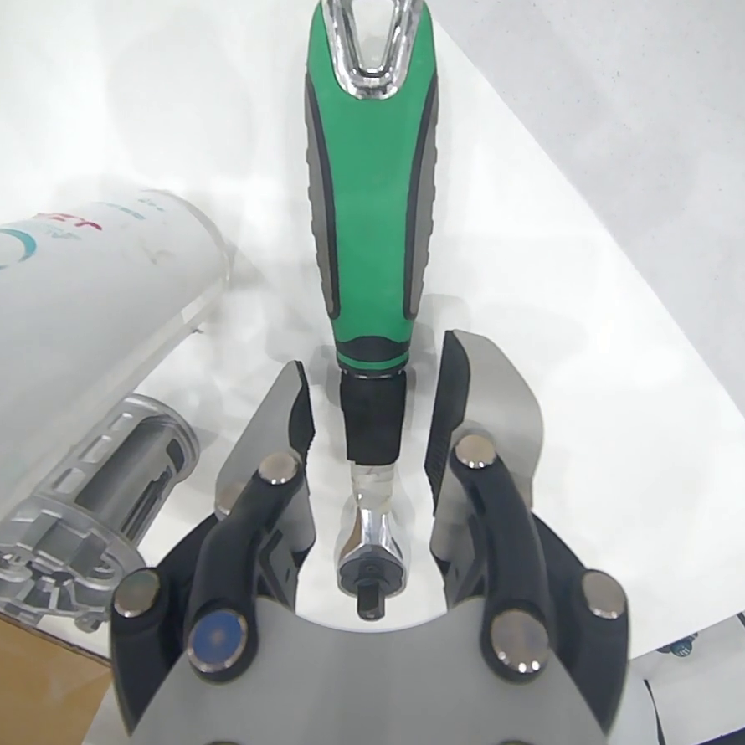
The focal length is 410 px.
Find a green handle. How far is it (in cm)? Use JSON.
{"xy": [369, 115], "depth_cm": 7.7}
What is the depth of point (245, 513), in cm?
7.8
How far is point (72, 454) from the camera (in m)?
0.12
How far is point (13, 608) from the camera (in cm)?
10.9
